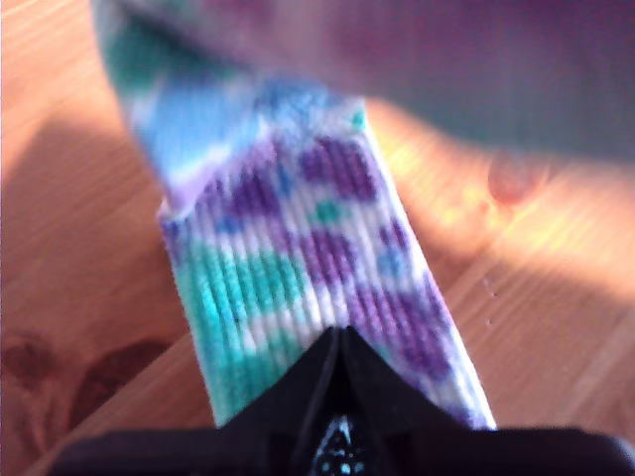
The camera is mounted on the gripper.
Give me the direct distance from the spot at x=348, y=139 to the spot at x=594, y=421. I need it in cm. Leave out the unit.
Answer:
12
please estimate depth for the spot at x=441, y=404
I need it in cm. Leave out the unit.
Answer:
13
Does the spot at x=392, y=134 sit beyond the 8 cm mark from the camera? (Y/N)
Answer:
Y
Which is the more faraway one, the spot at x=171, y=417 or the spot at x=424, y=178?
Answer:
spot at x=424, y=178
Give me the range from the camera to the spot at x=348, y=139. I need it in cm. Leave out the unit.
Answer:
15
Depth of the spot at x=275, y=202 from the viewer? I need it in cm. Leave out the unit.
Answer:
14
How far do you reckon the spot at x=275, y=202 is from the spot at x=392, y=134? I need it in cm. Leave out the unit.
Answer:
6
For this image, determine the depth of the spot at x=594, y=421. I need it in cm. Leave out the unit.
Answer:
14
